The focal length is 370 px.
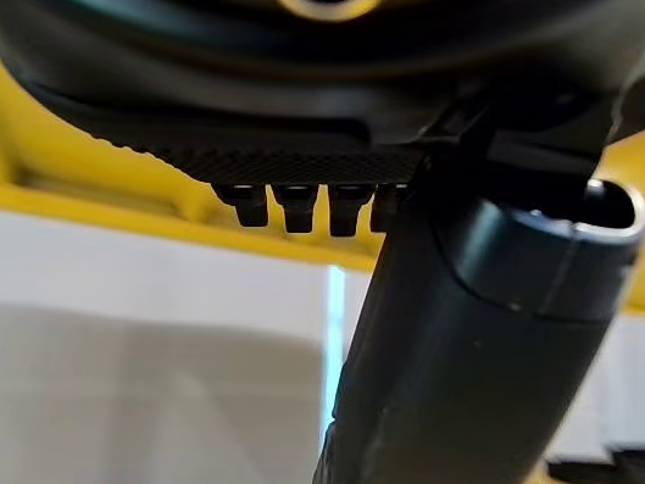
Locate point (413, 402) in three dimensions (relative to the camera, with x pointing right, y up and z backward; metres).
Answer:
(0.015, -0.026, -0.059)

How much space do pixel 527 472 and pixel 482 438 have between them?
13 mm

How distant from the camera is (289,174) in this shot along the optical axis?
8.2 cm

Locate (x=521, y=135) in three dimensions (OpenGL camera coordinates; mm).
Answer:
(27, 14, -50)

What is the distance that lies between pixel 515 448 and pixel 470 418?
1.0cm

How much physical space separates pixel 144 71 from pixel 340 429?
0.227ft

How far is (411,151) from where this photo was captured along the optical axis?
0.064 m

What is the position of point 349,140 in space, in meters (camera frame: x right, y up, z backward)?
(0.004, 0.016, -0.060)

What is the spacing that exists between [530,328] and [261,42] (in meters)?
0.053

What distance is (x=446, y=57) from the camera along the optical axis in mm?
47

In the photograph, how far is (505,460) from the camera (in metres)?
0.063

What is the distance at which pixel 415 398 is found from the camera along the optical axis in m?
0.059

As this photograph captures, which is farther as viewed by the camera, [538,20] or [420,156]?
[420,156]

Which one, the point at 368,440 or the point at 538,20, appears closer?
the point at 538,20

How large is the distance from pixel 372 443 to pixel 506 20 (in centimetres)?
6.6

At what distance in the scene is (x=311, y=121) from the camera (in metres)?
0.057

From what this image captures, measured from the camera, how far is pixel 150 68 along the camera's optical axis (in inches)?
2.01

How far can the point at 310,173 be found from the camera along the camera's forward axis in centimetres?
8.0

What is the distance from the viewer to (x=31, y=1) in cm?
4.5

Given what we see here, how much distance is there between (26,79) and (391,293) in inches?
2.59

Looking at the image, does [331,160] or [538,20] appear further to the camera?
[331,160]
